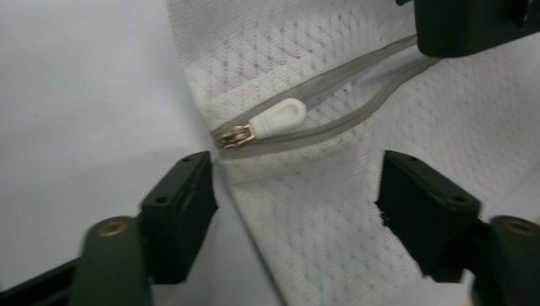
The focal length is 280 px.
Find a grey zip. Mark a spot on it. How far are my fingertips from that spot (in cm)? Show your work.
Where the fingertips would meet: at (294, 171), depth: about 11.4 cm
Grey zip: at (355, 115), depth: about 13.8 cm
Ahead = object depth - fingertip depth = 13.8 - 11.4 = 2.4 cm
Right of the fingertips: about 3.3 cm
Down from the fingertips: about -2.6 cm
Total distance = sqrt(ahead^2 + right^2 + down^2) = sqrt(2.4^2 + 3.3^2 + (-2.6)^2) = 4.8 cm
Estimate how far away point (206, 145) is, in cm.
11.8
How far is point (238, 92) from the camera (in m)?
0.12
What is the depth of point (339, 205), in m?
0.13
